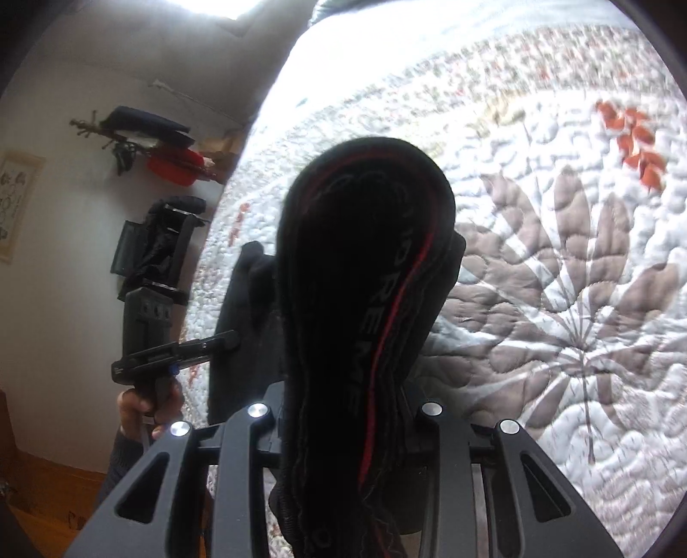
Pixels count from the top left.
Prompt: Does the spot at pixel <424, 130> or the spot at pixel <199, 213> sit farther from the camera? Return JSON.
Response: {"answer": "spot at pixel <199, 213>"}

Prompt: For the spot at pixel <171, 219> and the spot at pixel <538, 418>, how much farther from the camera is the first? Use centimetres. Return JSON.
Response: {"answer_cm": 136.4}

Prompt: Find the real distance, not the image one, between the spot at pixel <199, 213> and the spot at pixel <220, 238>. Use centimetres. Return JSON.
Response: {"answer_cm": 129.2}

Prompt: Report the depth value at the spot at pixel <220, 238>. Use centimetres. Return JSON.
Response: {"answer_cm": 58.3}

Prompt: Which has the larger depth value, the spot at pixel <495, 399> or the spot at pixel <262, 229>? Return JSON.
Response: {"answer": "spot at pixel <262, 229>"}

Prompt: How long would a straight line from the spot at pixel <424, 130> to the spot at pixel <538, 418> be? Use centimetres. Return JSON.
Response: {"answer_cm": 25.4}

